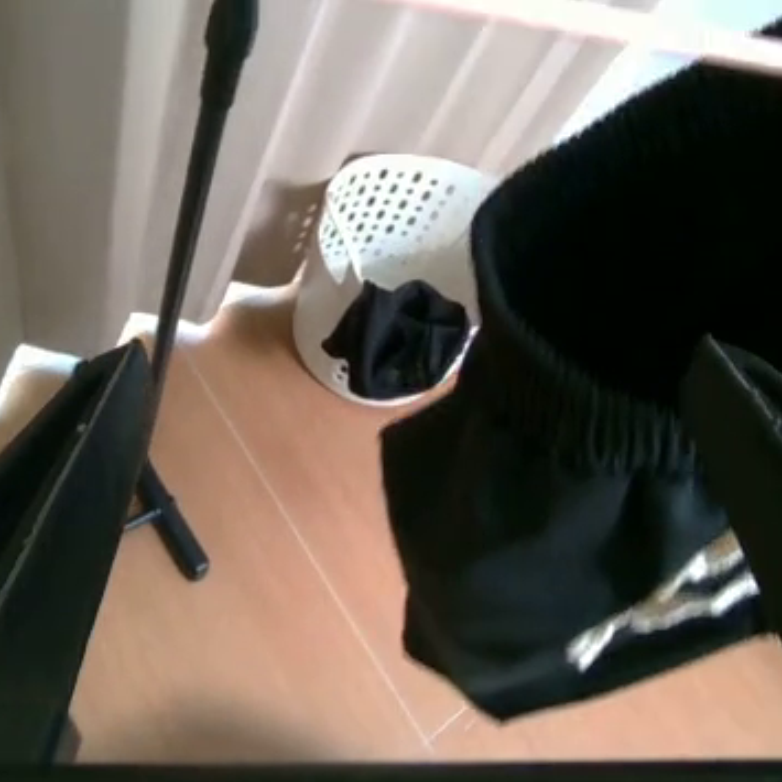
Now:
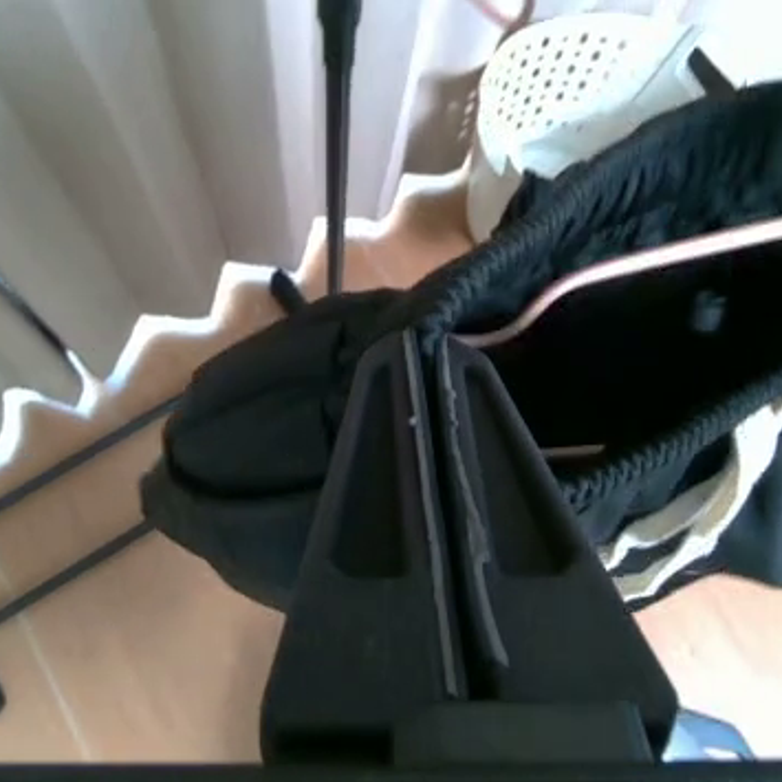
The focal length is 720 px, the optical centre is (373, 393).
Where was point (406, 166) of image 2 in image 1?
[236, 272]
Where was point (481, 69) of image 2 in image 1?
[325, 184]
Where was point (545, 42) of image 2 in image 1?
[383, 174]
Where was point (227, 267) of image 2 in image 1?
[22, 350]
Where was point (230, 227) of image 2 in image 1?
[33, 307]
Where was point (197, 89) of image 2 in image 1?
[25, 135]
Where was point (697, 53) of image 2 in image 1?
hidden
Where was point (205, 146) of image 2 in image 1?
[23, 203]
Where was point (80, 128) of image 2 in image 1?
out of view
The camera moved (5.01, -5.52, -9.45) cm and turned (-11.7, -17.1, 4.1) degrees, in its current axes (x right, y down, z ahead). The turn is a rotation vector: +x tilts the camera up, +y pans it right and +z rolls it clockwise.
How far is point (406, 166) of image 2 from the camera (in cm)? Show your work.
Same point in image 1: (236, 272)
Lens distortion: small
Corrected for the turn = (236, 272) rotated by (11.7, 17.1, -4.1) degrees = (438, 118)
Parallax in y = 118 - 166 = -48 px
Pixels from centre = 118 - 393 = -275 px
Depth = (focal length · move down - pixels from centre · move ahead) / parallax = (720 · (-5.52) - (-275) · (-9.45)) / (-48) = (-3974.4 - 2598.75) / (-48) = -6573.15 / (-48) = 136.9 cm
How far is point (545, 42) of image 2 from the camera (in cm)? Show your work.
Same point in image 1: (383, 174)
Lens distortion: small
Corrected for the turn = (383, 174) rotated by (11.7, 17.1, -4.1) degrees = (593, -26)
Parallax in y = -26 - 42 = -68 px
Pixels from centre = -26 - 393 = -419 px
Depth = (focal length · move down - pixels from centre · move ahead) / parallax = (720 · (-5.52) - (-419) · (-9.45)) / (-68) = (-3974.4 - 3959.55) / (-68) = -7933.95 / (-68) = 116.7 cm
